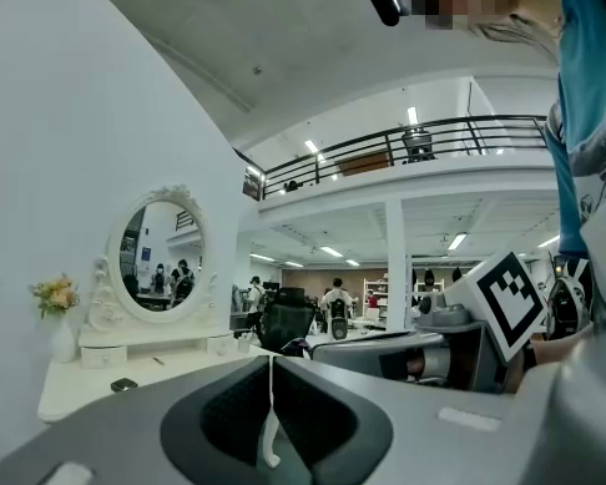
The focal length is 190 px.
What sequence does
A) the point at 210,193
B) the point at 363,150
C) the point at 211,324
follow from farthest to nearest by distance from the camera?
1. the point at 363,150
2. the point at 210,193
3. the point at 211,324

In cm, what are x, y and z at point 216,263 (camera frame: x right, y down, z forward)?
(-50.9, 11.8, 102.6)

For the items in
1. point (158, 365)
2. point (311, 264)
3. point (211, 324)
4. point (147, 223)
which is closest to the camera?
point (158, 365)

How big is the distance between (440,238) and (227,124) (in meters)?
5.427

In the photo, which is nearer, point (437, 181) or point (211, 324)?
point (211, 324)

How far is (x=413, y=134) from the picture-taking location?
9.060 feet

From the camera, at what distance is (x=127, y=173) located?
24.47 inches

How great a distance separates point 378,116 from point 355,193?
260.6 centimetres

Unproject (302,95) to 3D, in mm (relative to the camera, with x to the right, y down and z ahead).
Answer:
(83, -3026, 3453)

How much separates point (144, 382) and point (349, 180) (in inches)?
120.65

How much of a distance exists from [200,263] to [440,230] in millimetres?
4032

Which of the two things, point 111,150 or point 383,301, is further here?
point 383,301

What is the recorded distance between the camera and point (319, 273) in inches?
235.88

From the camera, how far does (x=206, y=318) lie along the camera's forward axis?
35.47 inches

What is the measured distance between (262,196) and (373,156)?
2304mm

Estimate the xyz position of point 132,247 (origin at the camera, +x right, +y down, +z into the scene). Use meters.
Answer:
(-0.760, -0.001, 0.644)

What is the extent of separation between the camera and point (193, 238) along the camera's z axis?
942mm

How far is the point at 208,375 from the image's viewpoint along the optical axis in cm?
6.4

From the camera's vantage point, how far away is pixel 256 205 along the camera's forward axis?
12.108 ft

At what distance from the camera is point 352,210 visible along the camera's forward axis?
2.924 m

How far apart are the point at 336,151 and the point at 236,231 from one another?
305.4cm

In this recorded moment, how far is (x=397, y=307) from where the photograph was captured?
218.6 centimetres
